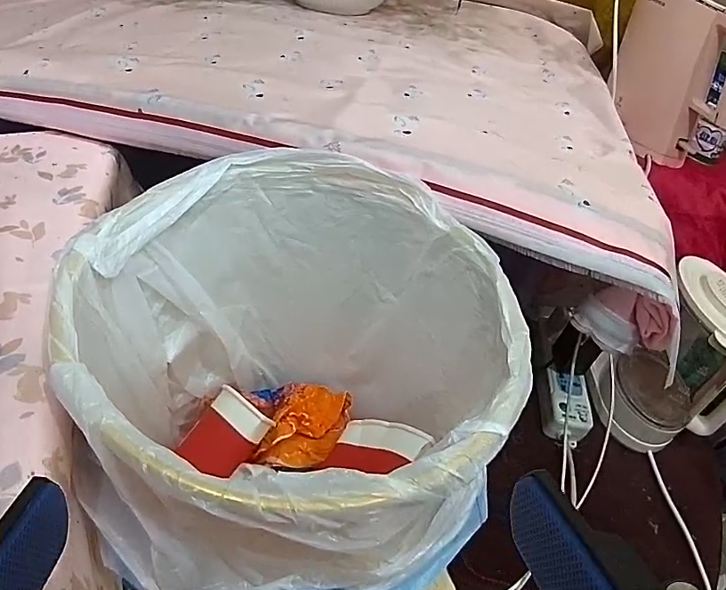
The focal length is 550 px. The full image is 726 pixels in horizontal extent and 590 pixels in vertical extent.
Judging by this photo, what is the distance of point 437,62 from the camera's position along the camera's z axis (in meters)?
0.577

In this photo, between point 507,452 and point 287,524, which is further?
point 507,452

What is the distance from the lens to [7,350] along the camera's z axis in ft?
0.747

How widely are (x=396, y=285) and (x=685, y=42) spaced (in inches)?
21.08

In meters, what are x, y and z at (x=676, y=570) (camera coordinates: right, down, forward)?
(0.367, 0.298, 0.494)

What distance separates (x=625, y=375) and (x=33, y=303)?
617 millimetres

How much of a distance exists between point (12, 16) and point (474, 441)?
0.781 m

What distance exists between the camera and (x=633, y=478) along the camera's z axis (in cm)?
57.8

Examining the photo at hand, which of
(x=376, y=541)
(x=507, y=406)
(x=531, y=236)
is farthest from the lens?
(x=531, y=236)

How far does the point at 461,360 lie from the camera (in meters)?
0.347

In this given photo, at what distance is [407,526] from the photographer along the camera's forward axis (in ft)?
0.730

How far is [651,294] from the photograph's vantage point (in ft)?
1.106

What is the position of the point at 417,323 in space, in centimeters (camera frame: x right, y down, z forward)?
(3.8, 2.0, 38.6)

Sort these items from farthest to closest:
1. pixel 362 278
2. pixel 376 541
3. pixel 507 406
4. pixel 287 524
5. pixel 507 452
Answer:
pixel 507 452 > pixel 362 278 > pixel 507 406 > pixel 376 541 > pixel 287 524

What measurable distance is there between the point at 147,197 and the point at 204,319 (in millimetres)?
104

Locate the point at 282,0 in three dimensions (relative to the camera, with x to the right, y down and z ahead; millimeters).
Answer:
(-104, -429, 715)

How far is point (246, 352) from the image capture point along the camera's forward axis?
1.429ft

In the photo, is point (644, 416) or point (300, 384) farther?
point (644, 416)

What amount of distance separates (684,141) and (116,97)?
692mm

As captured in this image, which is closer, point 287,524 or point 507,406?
point 287,524

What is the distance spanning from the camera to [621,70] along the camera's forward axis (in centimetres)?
63.7

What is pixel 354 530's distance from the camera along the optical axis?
20.2 centimetres

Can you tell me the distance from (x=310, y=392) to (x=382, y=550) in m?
0.220
